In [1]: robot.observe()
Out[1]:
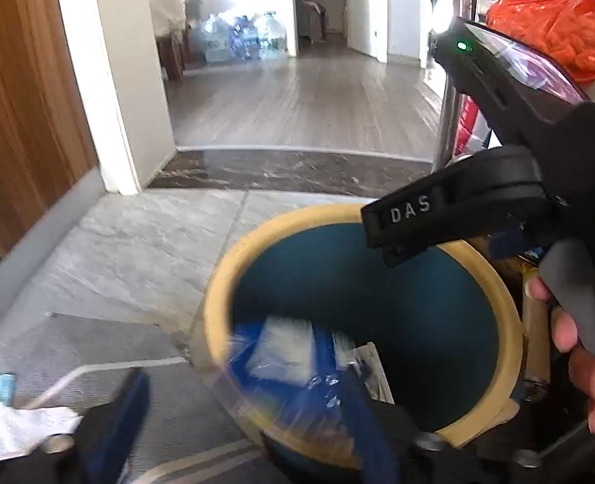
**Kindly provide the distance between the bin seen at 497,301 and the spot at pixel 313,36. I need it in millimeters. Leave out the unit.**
4759

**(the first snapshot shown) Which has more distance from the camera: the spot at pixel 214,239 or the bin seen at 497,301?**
spot at pixel 214,239

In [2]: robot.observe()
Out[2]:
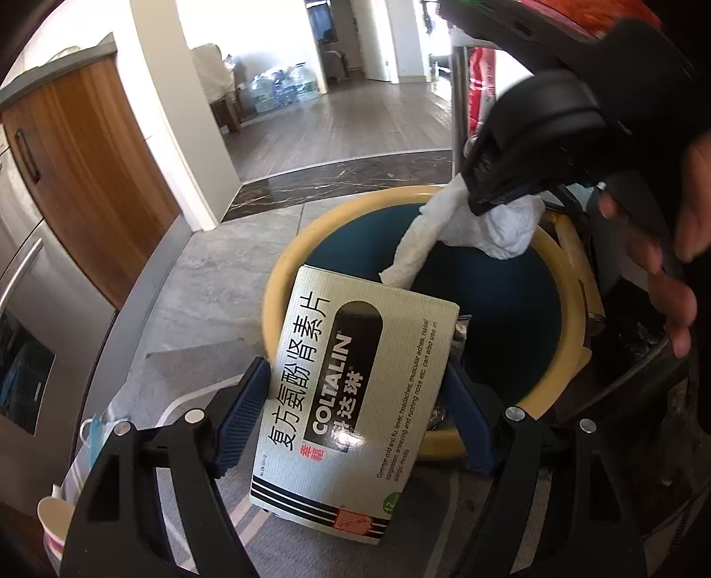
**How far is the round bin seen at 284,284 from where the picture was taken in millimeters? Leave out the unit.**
220

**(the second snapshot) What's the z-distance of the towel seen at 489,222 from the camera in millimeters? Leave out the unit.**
176

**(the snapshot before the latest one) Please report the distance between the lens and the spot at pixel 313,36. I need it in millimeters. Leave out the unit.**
4129

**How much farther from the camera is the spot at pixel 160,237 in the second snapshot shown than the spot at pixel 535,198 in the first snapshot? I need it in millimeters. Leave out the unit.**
585

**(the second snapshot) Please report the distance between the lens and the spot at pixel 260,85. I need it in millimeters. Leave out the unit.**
2271

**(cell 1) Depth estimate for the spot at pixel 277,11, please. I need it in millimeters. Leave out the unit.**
2687

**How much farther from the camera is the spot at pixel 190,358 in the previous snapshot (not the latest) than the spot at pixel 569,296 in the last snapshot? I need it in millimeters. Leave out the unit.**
349

